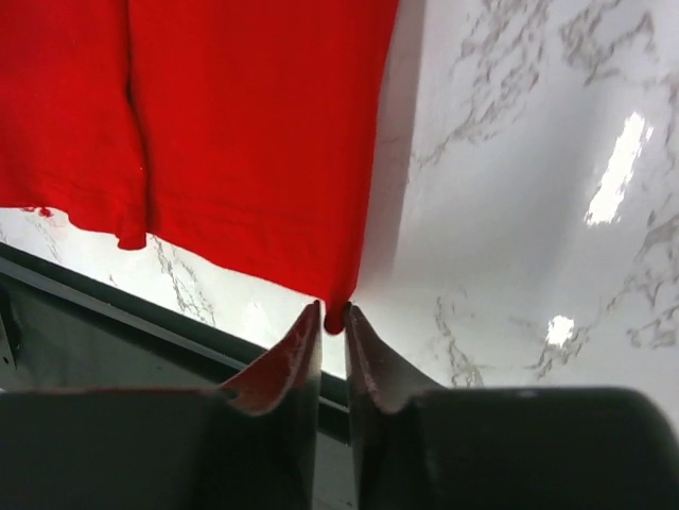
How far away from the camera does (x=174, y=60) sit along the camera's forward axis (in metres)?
0.16

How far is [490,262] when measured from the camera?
0.14m

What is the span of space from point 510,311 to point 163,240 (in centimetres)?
15.3

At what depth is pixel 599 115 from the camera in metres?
0.11

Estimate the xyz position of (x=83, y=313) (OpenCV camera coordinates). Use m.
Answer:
(-0.164, 0.037, 0.266)

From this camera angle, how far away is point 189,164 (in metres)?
0.17

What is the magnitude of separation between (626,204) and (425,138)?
2.37 inches

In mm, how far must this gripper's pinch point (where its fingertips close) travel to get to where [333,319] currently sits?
17

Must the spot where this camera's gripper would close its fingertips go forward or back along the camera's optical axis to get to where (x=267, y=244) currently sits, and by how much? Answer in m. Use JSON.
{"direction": "forward", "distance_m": 0.021}

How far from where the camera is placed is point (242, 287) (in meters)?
0.19

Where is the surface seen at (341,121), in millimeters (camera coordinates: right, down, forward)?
(1, -45, 139)

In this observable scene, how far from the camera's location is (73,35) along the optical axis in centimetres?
17.9

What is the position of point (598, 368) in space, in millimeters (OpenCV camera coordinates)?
(85, 36, 133)

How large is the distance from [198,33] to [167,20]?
0.66 inches

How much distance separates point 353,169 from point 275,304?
0.08 m

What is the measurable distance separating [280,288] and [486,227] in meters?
0.09

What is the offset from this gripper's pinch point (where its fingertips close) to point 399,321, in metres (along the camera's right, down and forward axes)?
(0.026, 0.005, 0.012)

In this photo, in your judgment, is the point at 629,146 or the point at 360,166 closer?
the point at 629,146

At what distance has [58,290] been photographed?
27.3cm

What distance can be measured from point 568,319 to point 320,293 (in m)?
0.09

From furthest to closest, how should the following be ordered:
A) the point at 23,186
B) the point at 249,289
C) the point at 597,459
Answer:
the point at 23,186 > the point at 249,289 > the point at 597,459

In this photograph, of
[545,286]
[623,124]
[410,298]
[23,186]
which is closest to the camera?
[623,124]

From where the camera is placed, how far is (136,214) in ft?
0.63

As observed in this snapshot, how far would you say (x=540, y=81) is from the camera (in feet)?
0.37

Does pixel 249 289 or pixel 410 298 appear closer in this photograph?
pixel 410 298

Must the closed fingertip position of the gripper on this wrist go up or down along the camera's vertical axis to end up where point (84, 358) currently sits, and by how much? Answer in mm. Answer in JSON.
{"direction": "down", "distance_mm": 49}

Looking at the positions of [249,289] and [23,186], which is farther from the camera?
[23,186]
